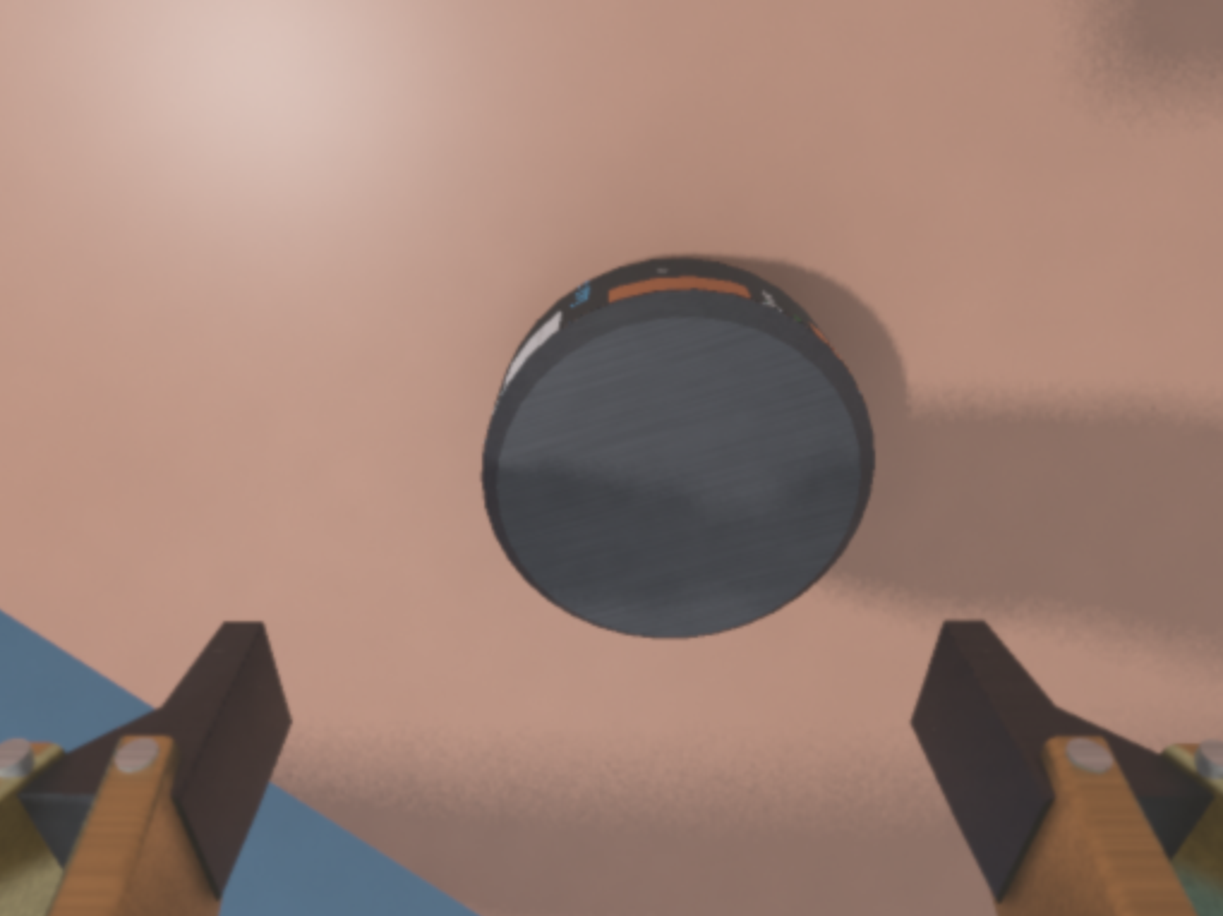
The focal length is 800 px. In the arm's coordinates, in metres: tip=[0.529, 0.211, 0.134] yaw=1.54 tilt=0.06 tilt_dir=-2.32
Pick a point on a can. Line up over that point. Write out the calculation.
Can: pixel (677, 452)
Where the gripper would land: (604, 490)
Error right in the picture ~ 0.016 m
Error up in the picture ~ 0.009 m
Picture right, in the arm's axes = (cos(yaw), sin(yaw)) = (cos(1.54), sin(1.54)) = (0.031, 1.000)
Picture up, in the arm's axes = (-sin(yaw), cos(yaw)) = (-1.000, 0.031)
Move = error right * picture right + error up * picture up = 0.016 * (0.031, 1.000) + 0.009 * (-1.000, 0.031) = (-0.009, 0.016) m
Target = tip + move = (0.529, 0.211) + (-0.009, 0.016) = (0.520, 0.227) m
Length of the move = sqrt((-0.009)**2 + 0.016**2) = 0.018 m
Lined up already (within 0.02 m)? 0.018 < 0.02, so yes
